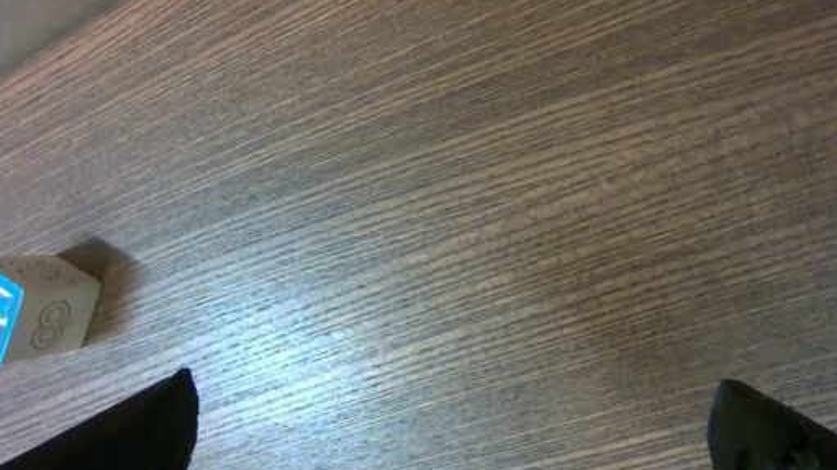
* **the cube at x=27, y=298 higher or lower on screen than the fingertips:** higher
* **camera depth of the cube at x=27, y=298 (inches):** 7
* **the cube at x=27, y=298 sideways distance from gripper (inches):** 6 to the left
